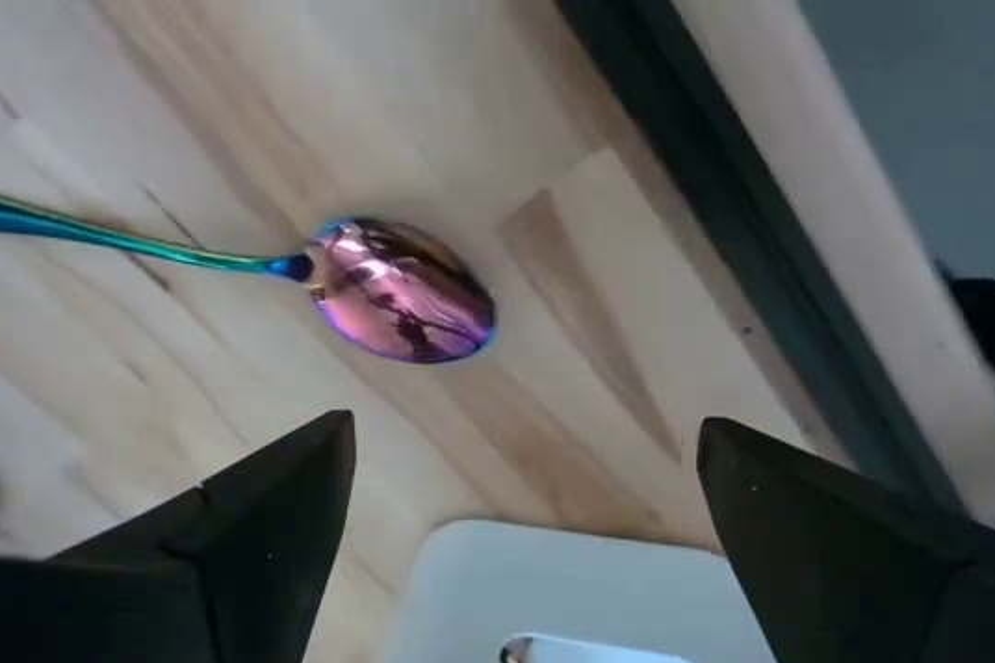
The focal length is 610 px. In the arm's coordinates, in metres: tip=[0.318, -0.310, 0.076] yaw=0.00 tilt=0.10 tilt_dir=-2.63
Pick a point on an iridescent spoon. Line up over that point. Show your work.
Iridescent spoon: at (401, 298)
Going straight down, the gripper lands at: (531, 288)
Gap right in the image ~ -0.036 m
Gap up in the image ~ 0.002 m
Image right, in the arm's axes = (cos(yaw), sin(yaw)) = (cos(0.00), sin(0.00)) = (1.000, 0.000)
Image up, in the arm's axes = (-sin(yaw), cos(yaw)) = (0.000, 1.000)
Move = gap right * image right + gap up * image up = -0.036 * (1.000, 0.000) + 0.002 * (0.000, 1.000) = (-0.036, 0.002) m
Goal = tip + move = (0.318, -0.310) + (-0.036, 0.002) = (0.282, -0.308) m
Length of the move = sqrt((-0.036)**2 + 0.002**2) = 0.036 m
Lined up to begin with (within 0.02 m)? 0.036 >= 0.02, so no
